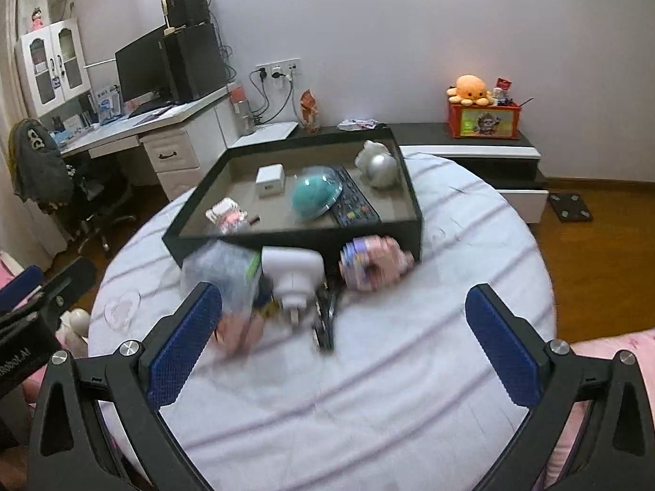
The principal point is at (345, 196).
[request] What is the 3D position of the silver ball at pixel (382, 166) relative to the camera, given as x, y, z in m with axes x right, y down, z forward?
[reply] (0.053, -0.049, 0.379)
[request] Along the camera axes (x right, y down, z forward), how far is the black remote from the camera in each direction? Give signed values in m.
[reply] (0.011, 0.006, 0.347)
